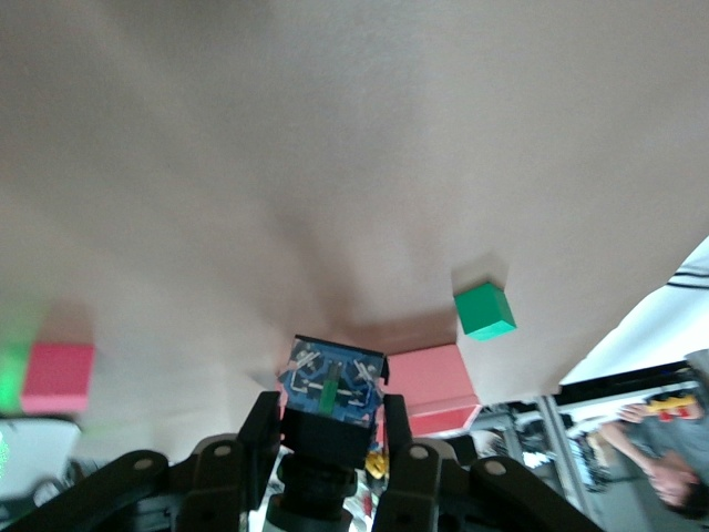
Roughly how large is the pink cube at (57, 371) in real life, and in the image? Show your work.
Physical size: about 7.6 cm
Edges: (56, 412), (58, 344)
Size in pixels = sqrt((58 - 56)^2 + (412 - 344)^2) = 68 px
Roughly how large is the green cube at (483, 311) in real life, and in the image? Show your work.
Physical size: about 6.4 cm
Edges: (475, 288), (493, 337)
Size in pixels = sqrt((493 - 475)^2 + (337 - 288)^2) = 52 px
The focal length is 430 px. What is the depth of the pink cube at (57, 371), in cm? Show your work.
Distance = focal length * physical size / size in pixels = 430 * 7.6 / 68 = 48.1 cm
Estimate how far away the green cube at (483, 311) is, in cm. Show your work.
Distance = focal length * physical size / size in pixels = 430 * 6.4 / 52 = 52.9 cm
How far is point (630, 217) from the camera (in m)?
0.428
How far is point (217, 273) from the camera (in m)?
0.393
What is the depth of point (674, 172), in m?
0.371
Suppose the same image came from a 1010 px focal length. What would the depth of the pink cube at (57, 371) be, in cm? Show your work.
Distance = focal length * physical size / size in pixels = 1010 * 7.6 / 68 = 112.9 cm
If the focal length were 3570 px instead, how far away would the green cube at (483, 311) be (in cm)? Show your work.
Distance = focal length * physical size / size in pixels = 3570 * 6.4 / 52 = 439.4 cm
